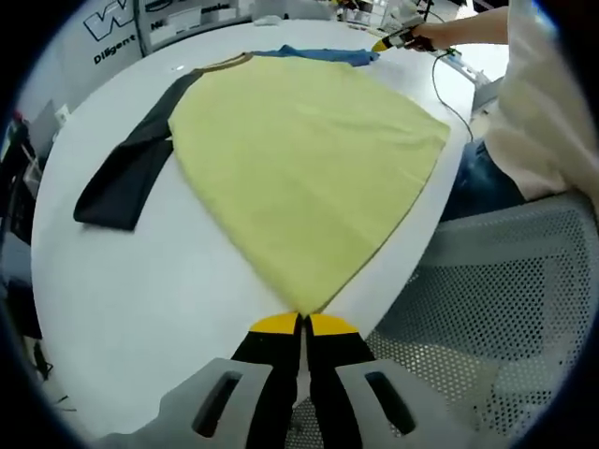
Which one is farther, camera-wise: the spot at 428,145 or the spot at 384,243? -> The spot at 428,145 is farther.
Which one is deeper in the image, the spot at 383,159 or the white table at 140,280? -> The farther one is the spot at 383,159.
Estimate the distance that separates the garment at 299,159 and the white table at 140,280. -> Roughly 180 millimetres in a straight line.
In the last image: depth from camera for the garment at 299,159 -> 180 millimetres or so.
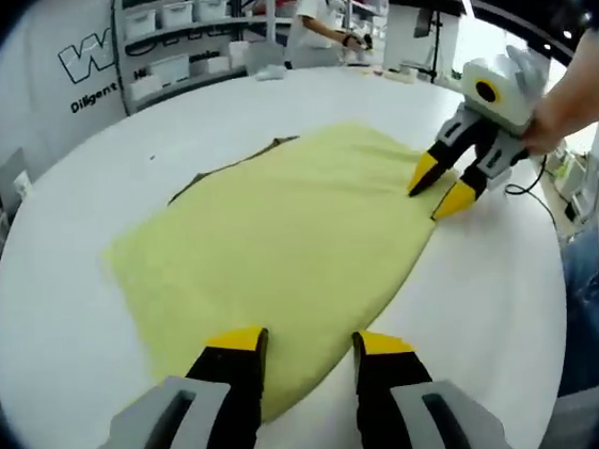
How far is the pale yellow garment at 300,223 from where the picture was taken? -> Approximately 187 millimetres.
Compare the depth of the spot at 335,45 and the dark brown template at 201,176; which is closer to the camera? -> The dark brown template at 201,176 sits closer.
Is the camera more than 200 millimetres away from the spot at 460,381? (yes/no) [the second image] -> No
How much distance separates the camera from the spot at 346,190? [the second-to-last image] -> 171 millimetres, roughly.
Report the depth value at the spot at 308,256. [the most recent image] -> The depth is 163 millimetres.
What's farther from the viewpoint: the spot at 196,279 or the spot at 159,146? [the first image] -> The spot at 159,146 is farther.
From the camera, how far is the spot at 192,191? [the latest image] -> Roughly 220 millimetres.
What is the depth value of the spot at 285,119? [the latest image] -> Approximately 382 millimetres.
